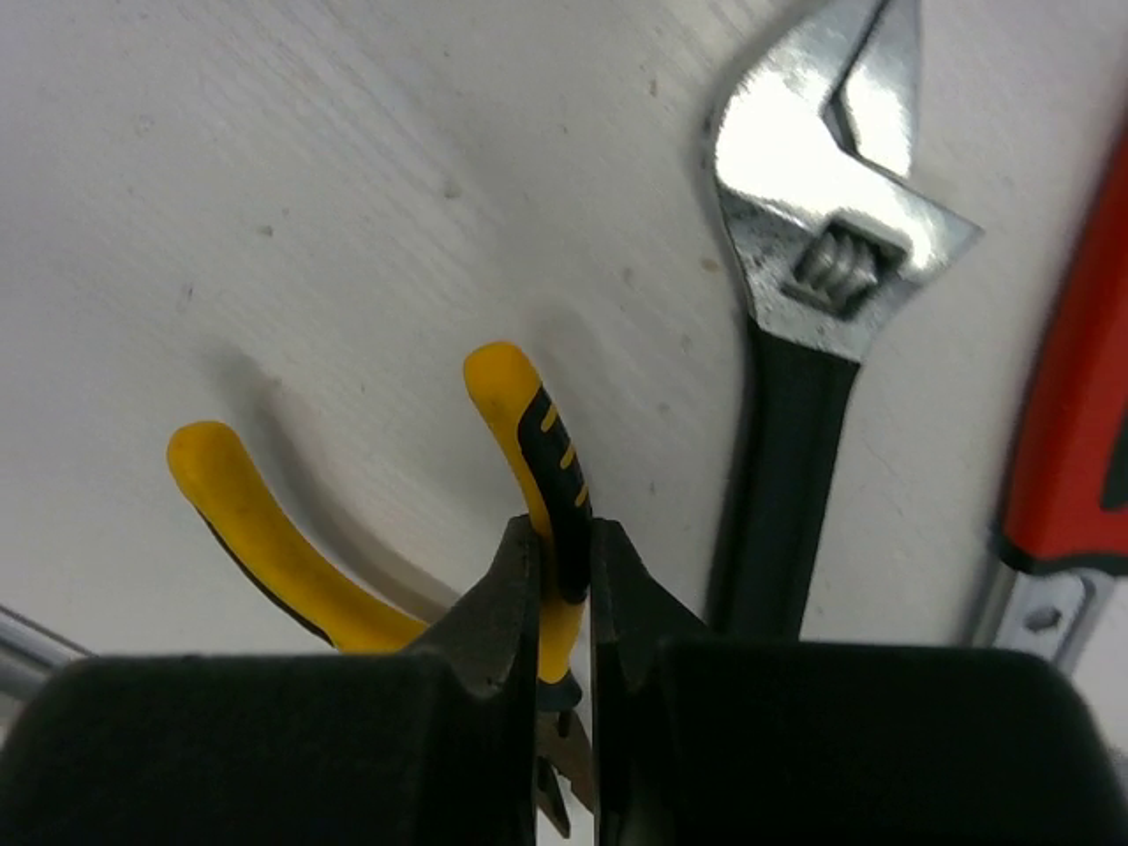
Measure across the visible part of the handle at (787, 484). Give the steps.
Actual size ≈ 2.1 cm
Edges: (732, 476), (829, 491)
Apparent size = √((829 - 732)² + (491 - 476)²) = 98 px
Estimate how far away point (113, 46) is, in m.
0.11
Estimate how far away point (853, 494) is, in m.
0.15
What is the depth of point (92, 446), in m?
0.15
